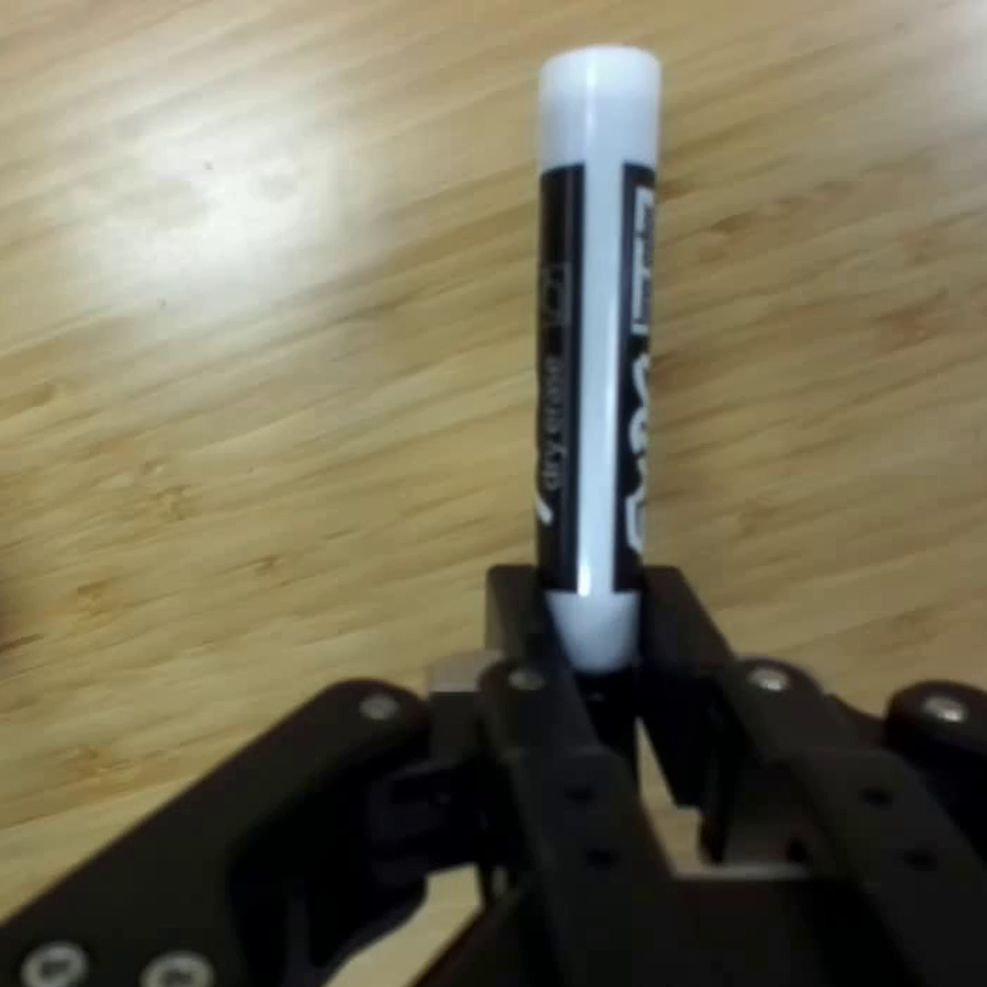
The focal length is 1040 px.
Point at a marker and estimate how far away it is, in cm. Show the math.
Pixel: (604, 79)
Endpoints: (537, 359), (649, 360)
Apparent size = √((649 − 537)² + (360 − 359)²) = 112 px
Real size ≈ 1.6 cm
Distance from the camera = focal length × real size ÷ apparent size = 1040 × 1.6 ÷ 112 = 14.9 cm
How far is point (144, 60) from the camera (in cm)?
21.6
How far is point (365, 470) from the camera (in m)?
0.239
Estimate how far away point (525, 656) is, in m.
0.134
